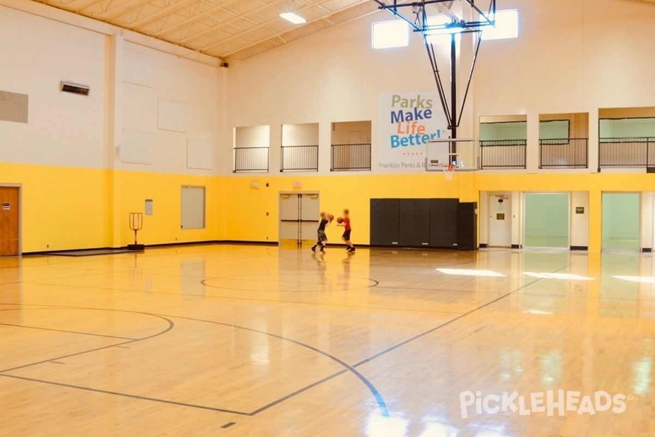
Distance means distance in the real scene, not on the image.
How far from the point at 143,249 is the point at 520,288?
15.6m

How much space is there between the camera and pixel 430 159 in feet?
84.7

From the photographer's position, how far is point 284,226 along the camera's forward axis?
3003 centimetres

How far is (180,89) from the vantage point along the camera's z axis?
27953 mm

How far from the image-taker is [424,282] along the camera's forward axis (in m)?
14.9

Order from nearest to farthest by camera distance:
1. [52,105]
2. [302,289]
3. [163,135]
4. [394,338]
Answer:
1. [394,338]
2. [302,289]
3. [52,105]
4. [163,135]

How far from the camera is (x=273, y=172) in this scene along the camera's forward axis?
98.1 feet

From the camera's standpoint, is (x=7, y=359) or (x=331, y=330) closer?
(x=7, y=359)

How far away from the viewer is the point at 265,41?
29.3 metres

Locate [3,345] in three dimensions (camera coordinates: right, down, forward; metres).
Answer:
(-3.76, 1.47, 7.70)

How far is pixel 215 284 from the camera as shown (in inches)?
557

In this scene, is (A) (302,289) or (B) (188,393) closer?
(B) (188,393)

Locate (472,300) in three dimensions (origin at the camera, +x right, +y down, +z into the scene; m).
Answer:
(2.60, 1.47, 11.88)

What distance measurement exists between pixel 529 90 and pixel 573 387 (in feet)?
71.1

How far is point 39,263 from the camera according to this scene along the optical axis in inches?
756

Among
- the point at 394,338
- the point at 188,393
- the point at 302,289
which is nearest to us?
the point at 188,393

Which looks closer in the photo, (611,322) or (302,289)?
(611,322)

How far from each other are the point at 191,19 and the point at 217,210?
916 centimetres

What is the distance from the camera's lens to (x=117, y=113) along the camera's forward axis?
24.6 metres

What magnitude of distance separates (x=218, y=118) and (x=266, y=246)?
6.32 m

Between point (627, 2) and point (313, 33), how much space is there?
12.5 metres

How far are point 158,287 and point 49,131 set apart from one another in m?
11.6

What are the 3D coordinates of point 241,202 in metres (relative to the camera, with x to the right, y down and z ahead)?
(-3.95, -0.74, 30.53)
